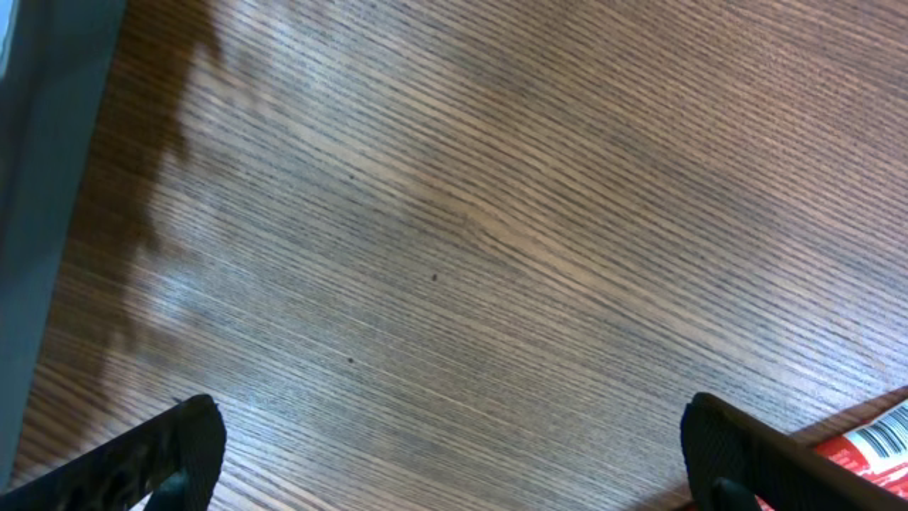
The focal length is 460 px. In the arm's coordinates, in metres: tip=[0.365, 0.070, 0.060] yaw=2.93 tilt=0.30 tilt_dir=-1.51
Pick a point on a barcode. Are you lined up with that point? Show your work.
Barcode: at (884, 433)
Going straight down, the gripper lands at: (470, 316)
Error right in the picture ≈ 0.144 m
Error up in the picture ≈ -0.036 m
Picture right, in the arm's axes = (cos(yaw), sin(yaw)) = (cos(2.93), sin(2.93)) = (-0.978, 0.210)
Picture up, in the arm's axes = (-sin(yaw), cos(yaw)) = (-0.210, -0.978)
Move = error right × picture right + error up × picture up = 0.144 × (-0.978, 0.210) + (-0.036) × (-0.210, -0.978) = (-0.133, 0.065) m
Goal = tip + move = (0.365, 0.070) + (-0.133, 0.065) = (0.232, 0.135) m
Length of the move = √((-0.133)² + 0.065²) = 0.148 m
Lined up (within 0.02 m)? 0.148 ≥ 0.02, so no
